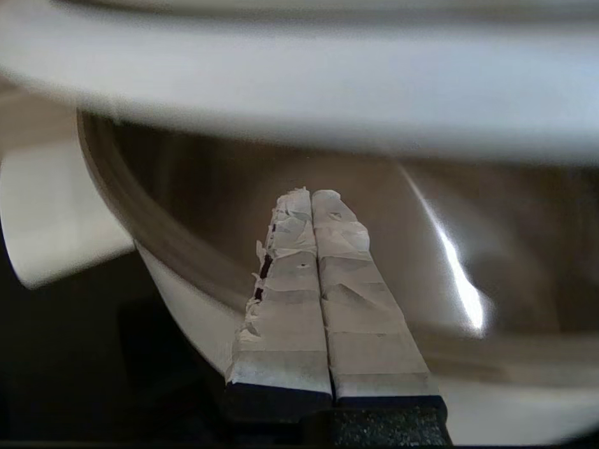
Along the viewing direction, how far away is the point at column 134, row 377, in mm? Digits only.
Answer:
211
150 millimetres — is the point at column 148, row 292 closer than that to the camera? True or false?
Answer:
false
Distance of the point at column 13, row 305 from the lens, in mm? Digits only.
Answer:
239
